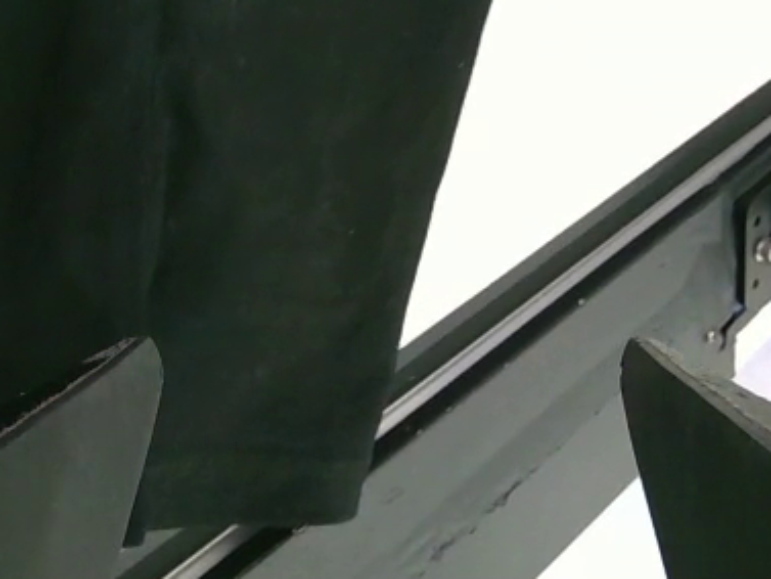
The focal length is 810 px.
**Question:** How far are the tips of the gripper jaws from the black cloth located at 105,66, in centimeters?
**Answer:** 9.3 cm.

